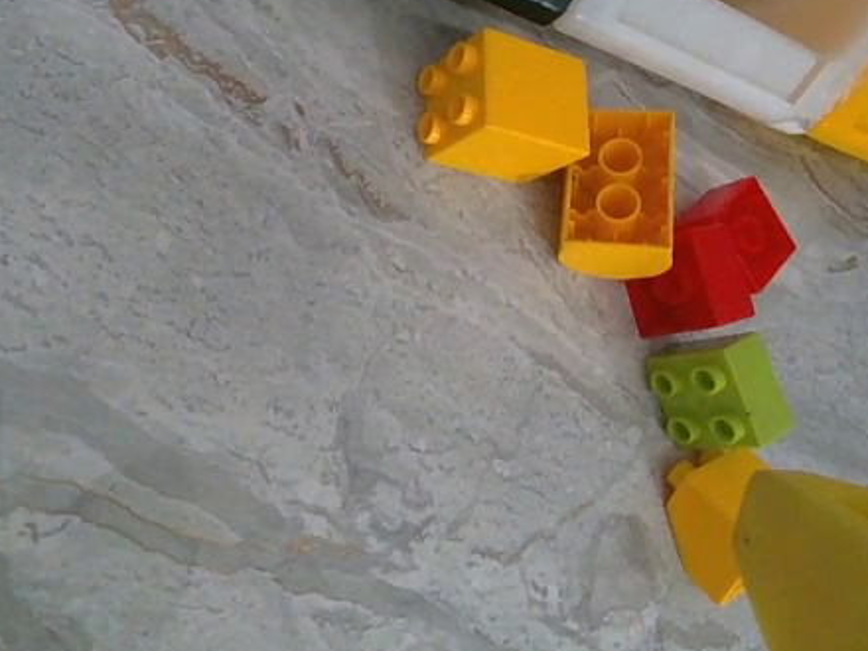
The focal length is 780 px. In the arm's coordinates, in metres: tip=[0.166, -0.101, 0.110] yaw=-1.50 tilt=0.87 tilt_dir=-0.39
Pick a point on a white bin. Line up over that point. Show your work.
White bin: pixel (724, 66)
Where the gripper would land: (146, 492)
Error right in the image: about 0.179 m
Error up in the image: about 0.138 m
Image right, in the arm's axes = (cos(yaw), sin(yaw)) = (cos(-1.50), sin(-1.50)) = (0.071, -0.997)
Image up, in the arm's axes = (-sin(yaw), cos(yaw)) = (0.997, 0.071)
Move = error right * image right + error up * image up = 0.179 * (0.071, -0.997) + 0.138 * (0.997, 0.071) = (0.150, -0.169) m
Target = tip + move = (0.166, -0.101) + (0.150, -0.169) = (0.316, -0.270) m
Length of the move = sqrt(0.150^2 + (-0.169)^2) = 0.226 m
Lined up to begin with (within 0.02 m)? 0.226 >= 0.02, so no
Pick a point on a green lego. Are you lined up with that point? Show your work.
Green lego: pixel (717, 393)
Where the gripper would land: (146, 492)
Error right in the image: about 0.169 m
Error up in the image: about 0.028 m
Image right, in the arm's axes = (cos(yaw), sin(yaw)) = (cos(-1.50), sin(-1.50)) = (0.071, -0.997)
Image up, in the arm's axes = (-sin(yaw), cos(yaw)) = (0.997, 0.071)
Move = error right * image right + error up * image up = 0.169 * (0.071, -0.997) + 0.028 * (0.997, 0.071) = (0.040, -0.167) m
Target = tip + move = (0.166, -0.101) + (0.040, -0.167) = (0.206, -0.268) m
Length of the move = sqrt(0.040^2 + (-0.167)^2) = 0.172 m
Lined up (within 0.02 m)? 0.172 >= 0.02, so no
